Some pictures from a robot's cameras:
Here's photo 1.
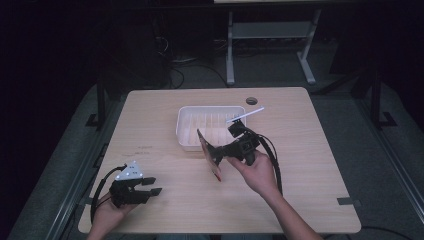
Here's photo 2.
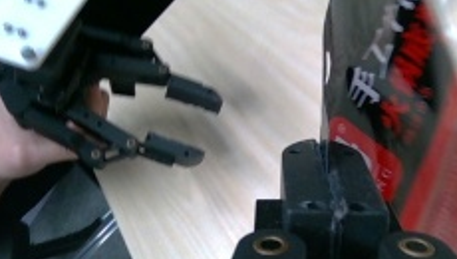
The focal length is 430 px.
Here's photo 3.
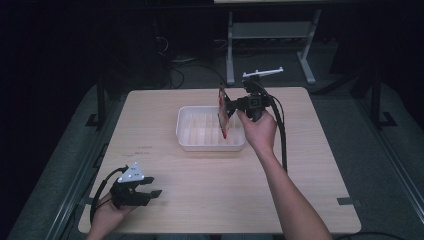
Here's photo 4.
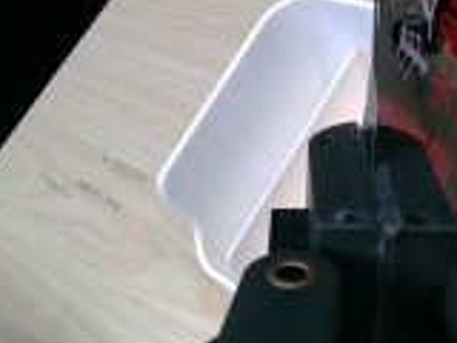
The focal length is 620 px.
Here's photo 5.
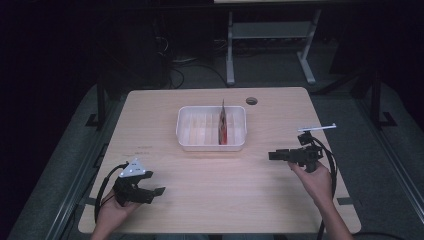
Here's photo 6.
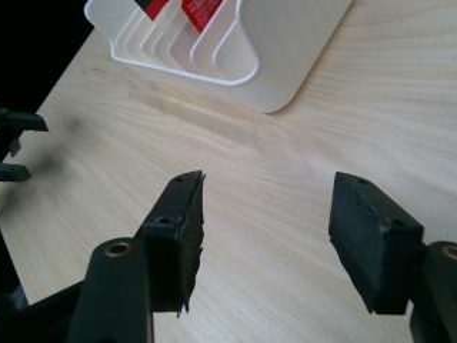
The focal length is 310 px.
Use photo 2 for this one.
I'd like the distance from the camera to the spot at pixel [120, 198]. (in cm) 39.2
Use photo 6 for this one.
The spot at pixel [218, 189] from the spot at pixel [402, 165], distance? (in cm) 12.7
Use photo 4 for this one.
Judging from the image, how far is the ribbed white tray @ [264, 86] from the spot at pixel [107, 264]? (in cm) 17.3
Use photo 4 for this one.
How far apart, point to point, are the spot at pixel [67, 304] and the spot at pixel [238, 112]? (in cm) 19.2
